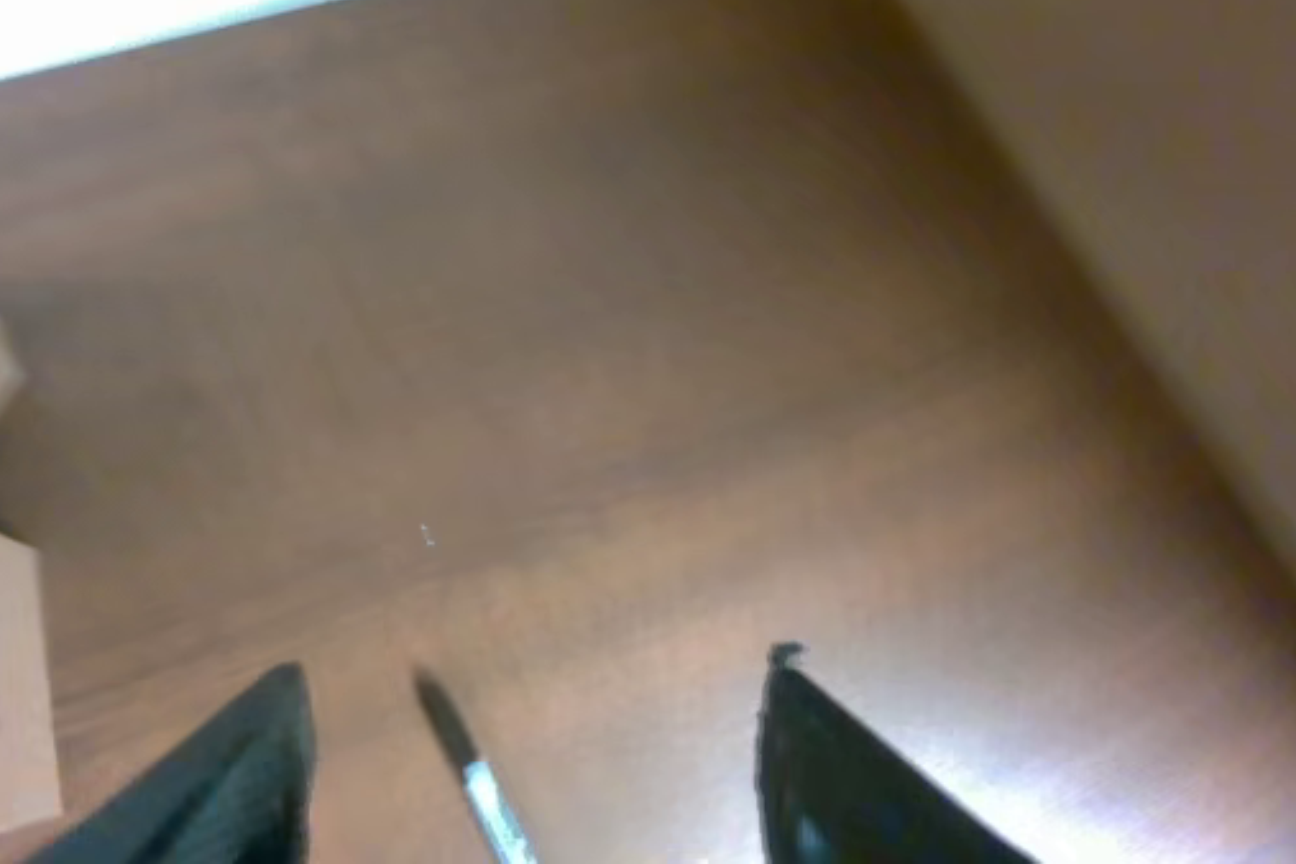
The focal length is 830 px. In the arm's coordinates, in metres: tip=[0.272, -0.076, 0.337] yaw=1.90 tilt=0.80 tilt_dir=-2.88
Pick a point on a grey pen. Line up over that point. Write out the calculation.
Grey pen: pixel (469, 763)
Spot straight below the gripper: (484, 720)
Offset right in the picture ≈ -0.007 m
Offset up in the picture ≈ -0.020 m
Picture right, in the arm's axes = (cos(yaw), sin(yaw)) = (cos(1.90), sin(1.90)) = (-0.323, 0.946)
Picture up, in the arm's axes = (-sin(yaw), cos(yaw)) = (-0.946, -0.323)
Move = offset right × picture right + offset up × picture up = -0.007 × (-0.323, 0.946) + (-0.020) × (-0.946, -0.323) = (0.021, 0.000) m
New position = tip + move = (0.272, -0.076) + (0.021, 0.000) = (0.293, -0.076) m
Length of the move = √(0.021² + 0.000²) = 0.021 m
Already lined up (within 0.02 m)? 0.021 ≥ 0.02, so no
